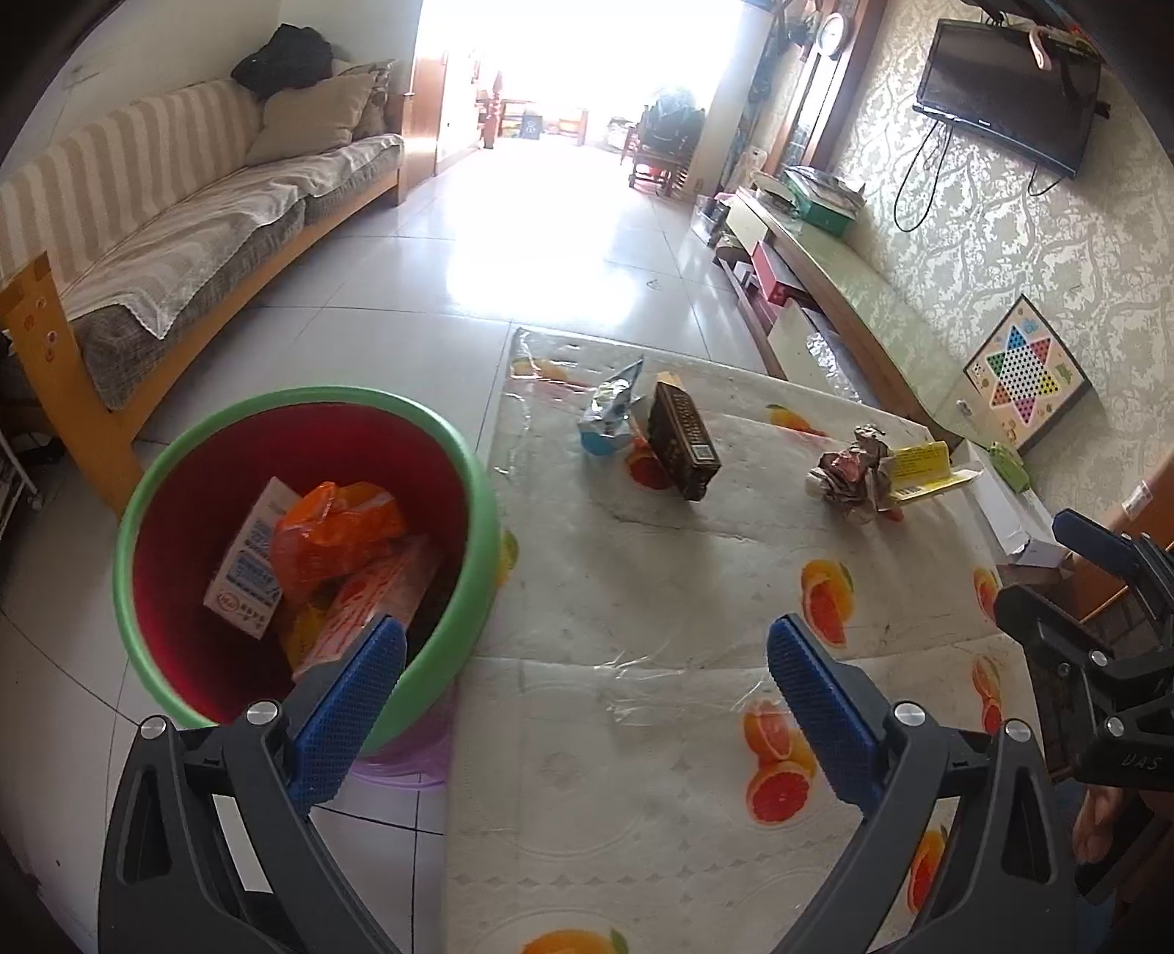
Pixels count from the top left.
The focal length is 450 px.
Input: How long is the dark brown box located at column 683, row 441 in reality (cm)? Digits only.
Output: 8.0
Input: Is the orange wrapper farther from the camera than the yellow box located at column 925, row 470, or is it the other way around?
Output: yellow box
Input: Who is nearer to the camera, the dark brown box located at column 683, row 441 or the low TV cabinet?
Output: dark brown box
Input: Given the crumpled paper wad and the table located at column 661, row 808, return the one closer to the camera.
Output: table
